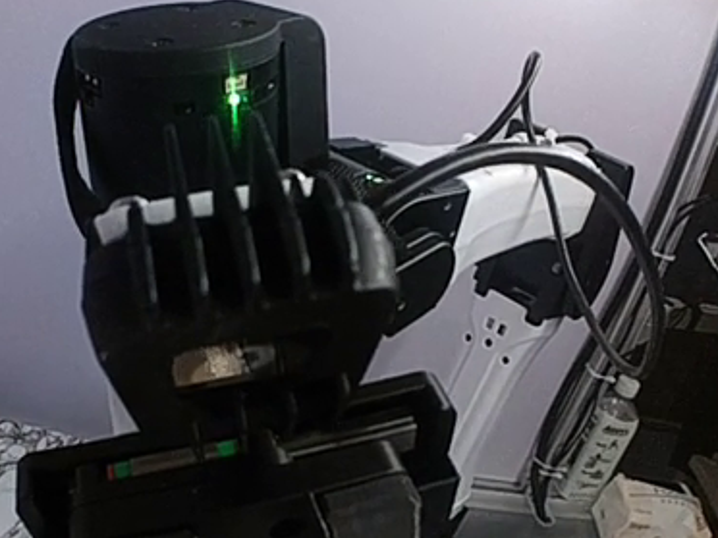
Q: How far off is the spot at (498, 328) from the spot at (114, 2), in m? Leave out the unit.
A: 0.454
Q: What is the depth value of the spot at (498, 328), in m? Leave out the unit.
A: 0.475
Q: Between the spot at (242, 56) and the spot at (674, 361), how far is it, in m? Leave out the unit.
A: 1.360
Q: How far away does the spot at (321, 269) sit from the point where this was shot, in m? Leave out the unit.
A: 0.073
